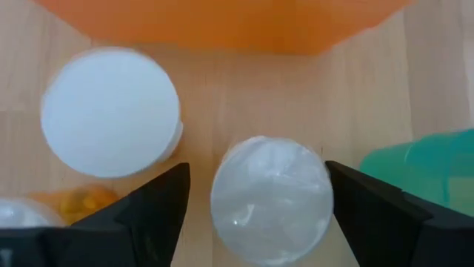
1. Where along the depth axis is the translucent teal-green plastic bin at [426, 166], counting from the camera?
Around 10.8 centimeters
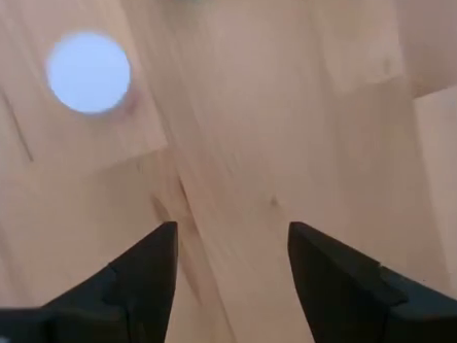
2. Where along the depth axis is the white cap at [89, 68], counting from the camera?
Around 10.3 centimeters
